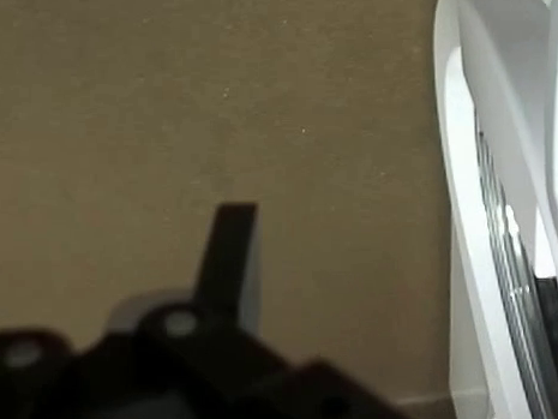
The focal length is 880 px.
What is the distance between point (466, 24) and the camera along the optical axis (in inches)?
20.76

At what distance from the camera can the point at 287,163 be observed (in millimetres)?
1318

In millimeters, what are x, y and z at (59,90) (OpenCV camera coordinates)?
(-292, -160, 1184)

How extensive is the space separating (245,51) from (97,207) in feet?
1.202

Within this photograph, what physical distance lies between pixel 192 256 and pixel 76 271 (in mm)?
189

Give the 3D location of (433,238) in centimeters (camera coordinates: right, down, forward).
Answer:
(26.2, 4.8, 147.9)

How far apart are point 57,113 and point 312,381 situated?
116.9 centimetres

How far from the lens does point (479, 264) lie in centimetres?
84.9

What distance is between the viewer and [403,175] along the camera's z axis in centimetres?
135.7

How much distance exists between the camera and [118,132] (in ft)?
4.095

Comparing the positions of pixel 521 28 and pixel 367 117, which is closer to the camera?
pixel 521 28

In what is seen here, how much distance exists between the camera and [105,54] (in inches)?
45.09

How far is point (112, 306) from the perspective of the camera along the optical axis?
1.537m

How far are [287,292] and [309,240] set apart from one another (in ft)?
0.454

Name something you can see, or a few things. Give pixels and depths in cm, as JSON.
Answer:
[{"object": "floor", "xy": [33, 3], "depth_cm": 108.1}]

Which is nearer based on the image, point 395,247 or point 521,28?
point 521,28

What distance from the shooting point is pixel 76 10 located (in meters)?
1.093

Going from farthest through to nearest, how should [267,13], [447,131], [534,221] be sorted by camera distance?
[267,13], [447,131], [534,221]
